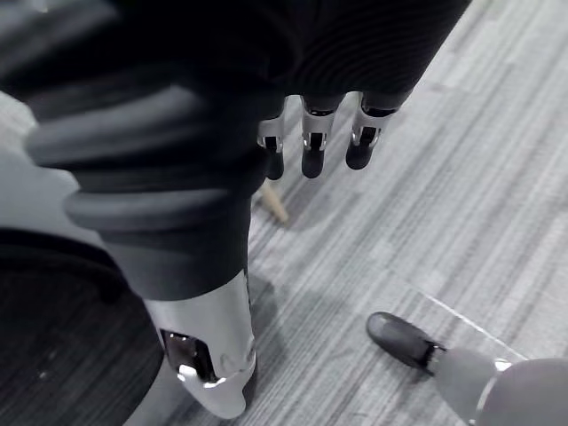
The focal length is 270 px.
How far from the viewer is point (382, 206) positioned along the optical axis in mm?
623

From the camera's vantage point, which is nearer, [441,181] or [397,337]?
[397,337]

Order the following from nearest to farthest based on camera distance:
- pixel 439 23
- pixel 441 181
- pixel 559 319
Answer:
1. pixel 439 23
2. pixel 559 319
3. pixel 441 181

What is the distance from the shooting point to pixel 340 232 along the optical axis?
0.629 metres

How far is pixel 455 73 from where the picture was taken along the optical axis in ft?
2.283

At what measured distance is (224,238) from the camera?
4.9 centimetres

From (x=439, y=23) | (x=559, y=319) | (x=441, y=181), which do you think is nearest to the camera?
(x=439, y=23)

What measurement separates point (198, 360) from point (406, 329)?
1.733ft

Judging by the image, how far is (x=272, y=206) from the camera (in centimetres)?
61.8

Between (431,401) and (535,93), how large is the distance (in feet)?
2.347

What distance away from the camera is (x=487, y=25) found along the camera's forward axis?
2.361 ft

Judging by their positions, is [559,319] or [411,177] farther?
[411,177]

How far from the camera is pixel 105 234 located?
0.045 m

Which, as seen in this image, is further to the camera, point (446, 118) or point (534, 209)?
point (446, 118)

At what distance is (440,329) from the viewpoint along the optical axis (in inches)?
19.94

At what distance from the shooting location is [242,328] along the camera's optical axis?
0.198 ft

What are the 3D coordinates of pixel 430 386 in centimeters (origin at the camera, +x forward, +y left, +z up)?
(48.0, -27.6, -29.6)

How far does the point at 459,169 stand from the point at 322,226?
0.330m

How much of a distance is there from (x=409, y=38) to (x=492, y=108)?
0.784 metres

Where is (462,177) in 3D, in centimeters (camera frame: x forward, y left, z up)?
(59.7, -41.3, 10.0)

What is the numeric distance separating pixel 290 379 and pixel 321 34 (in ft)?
2.006

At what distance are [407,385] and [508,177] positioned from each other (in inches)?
18.74

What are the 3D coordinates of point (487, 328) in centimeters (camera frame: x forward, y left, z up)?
(48.7, -38.4, -19.5)
